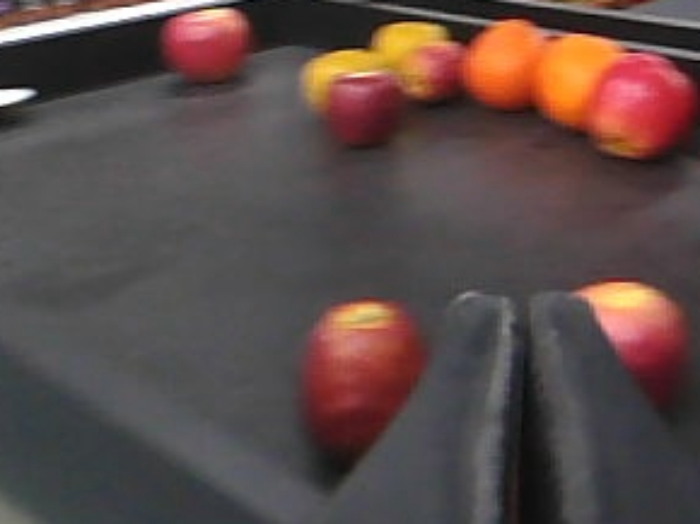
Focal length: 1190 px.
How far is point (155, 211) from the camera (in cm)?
101.8
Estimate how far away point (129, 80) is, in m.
1.456
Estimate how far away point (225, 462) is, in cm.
52.0
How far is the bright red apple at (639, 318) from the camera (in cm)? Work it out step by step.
Physical span ≈ 6.5 cm
Edges: (613, 280), (682, 379)
Span in the image = √((682 − 613)² + (379 − 280)²) = 121 px
Distance = focal length × physical span ÷ span in the image = 1190 × 6.5 ÷ 121 = 63.9 cm
